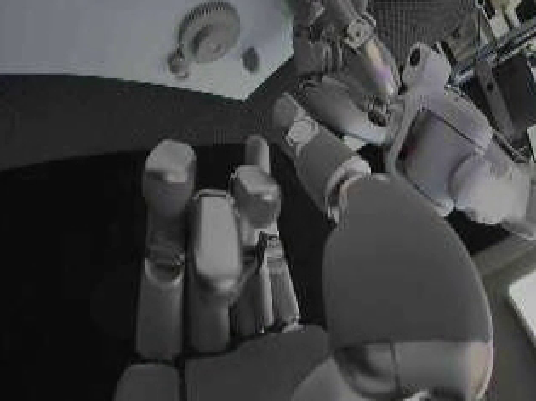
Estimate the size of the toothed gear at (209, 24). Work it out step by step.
Real size ≈ 4.6 cm
Edges: (209, 2), (209, 62)
Size in pixels = 62 - 2 = 60 px
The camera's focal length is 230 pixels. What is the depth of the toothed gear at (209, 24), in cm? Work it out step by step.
Distance = focal length * real size / size in pixels = 230 * 4.6 / 60 = 17.6 cm
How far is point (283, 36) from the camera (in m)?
0.266
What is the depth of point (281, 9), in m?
0.219
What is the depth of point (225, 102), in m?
0.342
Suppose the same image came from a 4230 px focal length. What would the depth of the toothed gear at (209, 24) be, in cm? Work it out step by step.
Distance = focal length * real size / size in pixels = 4230 * 4.6 / 60 = 324.3 cm
